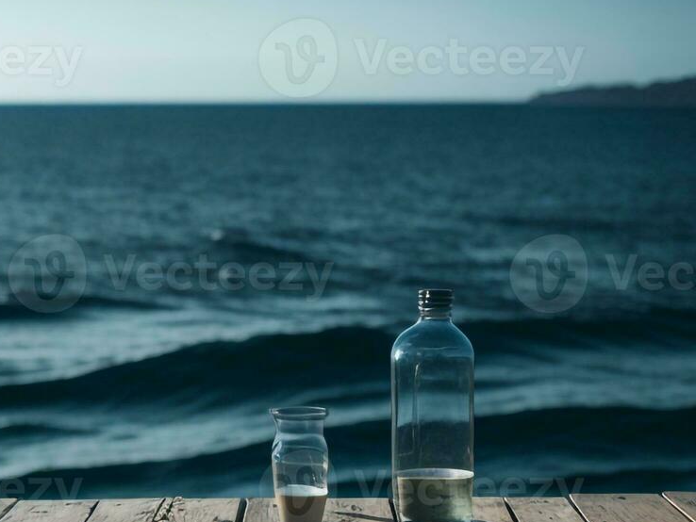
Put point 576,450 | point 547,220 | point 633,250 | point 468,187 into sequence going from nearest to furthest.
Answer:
point 576,450
point 633,250
point 547,220
point 468,187

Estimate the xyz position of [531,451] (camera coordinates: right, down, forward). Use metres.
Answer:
(1.45, 1.52, 9.48)

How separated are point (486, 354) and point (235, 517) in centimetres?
1050

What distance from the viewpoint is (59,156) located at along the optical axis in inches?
2215

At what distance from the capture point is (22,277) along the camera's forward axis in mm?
19591

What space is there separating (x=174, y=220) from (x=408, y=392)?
2898 centimetres

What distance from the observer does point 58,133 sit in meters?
78.5

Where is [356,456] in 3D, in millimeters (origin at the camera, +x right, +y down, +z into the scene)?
(62, 1510, 9147)

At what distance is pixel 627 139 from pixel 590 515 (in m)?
71.3

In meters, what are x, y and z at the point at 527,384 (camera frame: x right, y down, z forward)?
(1.73, 1.20, 11.53)

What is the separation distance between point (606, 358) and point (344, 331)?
2878 millimetres

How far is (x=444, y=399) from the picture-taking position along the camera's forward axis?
2566 millimetres

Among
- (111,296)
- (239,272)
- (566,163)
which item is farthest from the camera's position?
(566,163)

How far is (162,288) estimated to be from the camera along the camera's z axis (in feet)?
57.6

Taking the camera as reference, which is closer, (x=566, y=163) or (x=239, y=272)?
(x=239, y=272)

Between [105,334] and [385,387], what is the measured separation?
12.7ft

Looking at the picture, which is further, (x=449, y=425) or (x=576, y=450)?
(x=576, y=450)

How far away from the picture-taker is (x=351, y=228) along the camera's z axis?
28275 millimetres

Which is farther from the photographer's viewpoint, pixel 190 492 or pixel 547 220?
pixel 547 220

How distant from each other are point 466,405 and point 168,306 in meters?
13.4

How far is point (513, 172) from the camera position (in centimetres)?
4791

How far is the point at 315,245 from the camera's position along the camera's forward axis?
2460cm

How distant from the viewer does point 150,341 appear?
13091mm
